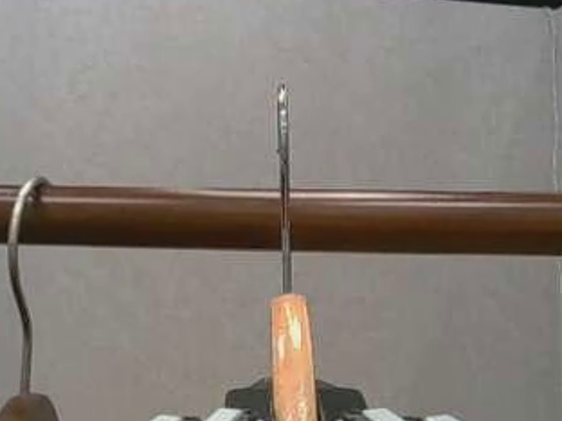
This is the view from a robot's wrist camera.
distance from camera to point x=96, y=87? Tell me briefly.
The z-distance from the camera to point x=96, y=87 is 130.8 cm.
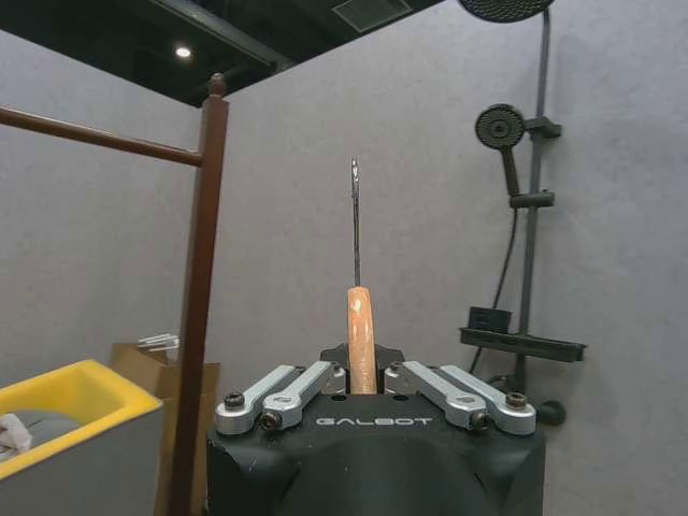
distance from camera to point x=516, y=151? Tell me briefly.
The z-distance from the camera to point x=516, y=151 is 115.7 cm.
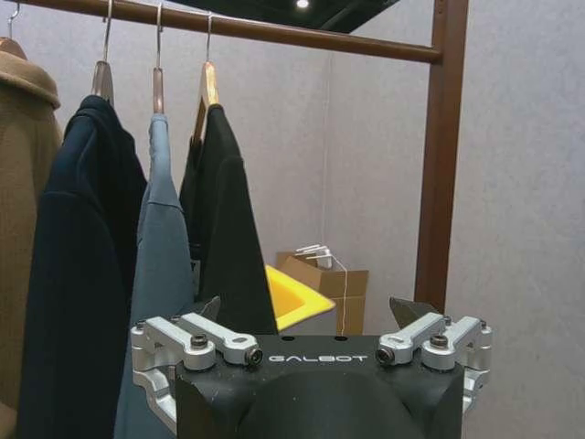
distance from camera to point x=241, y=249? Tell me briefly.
The z-distance from the camera to point x=241, y=249 is 24.5 cm.
